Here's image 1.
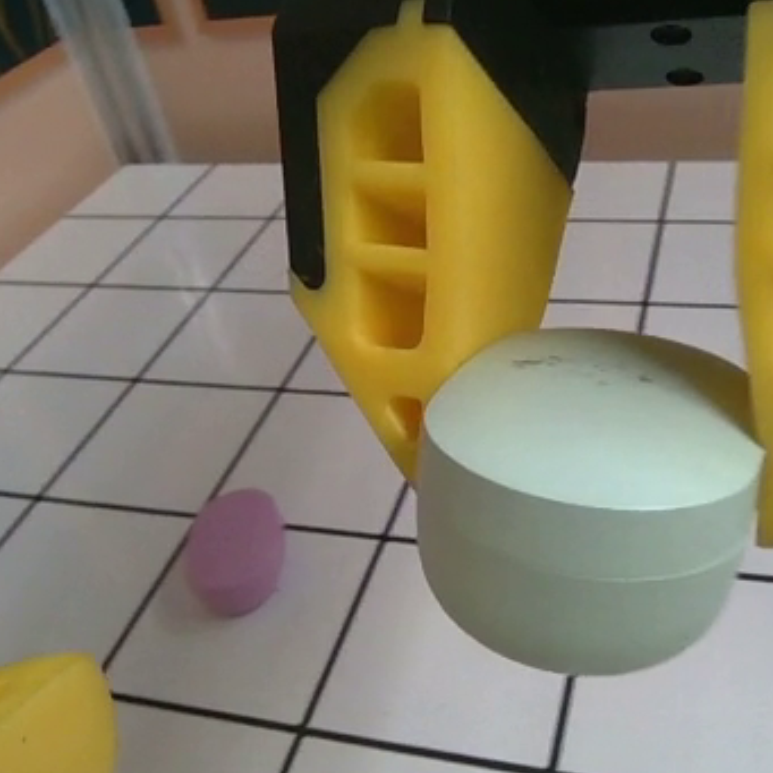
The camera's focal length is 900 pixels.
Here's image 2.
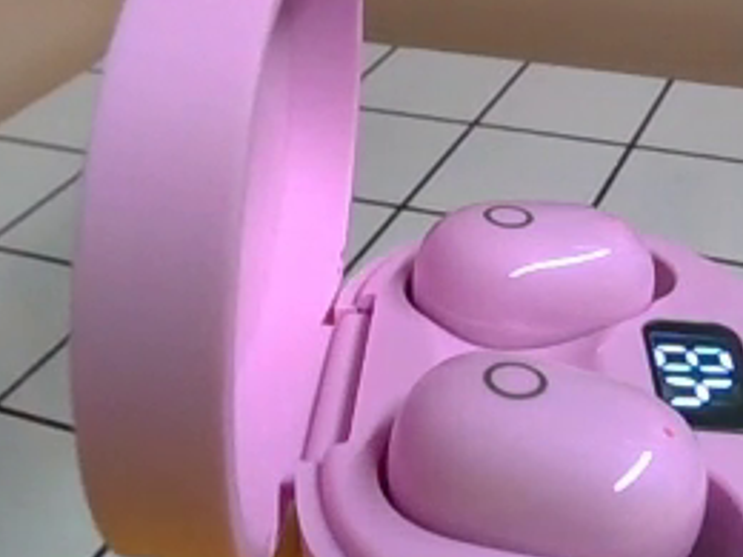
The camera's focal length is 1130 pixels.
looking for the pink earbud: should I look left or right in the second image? Right.
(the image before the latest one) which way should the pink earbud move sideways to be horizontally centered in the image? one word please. Right.
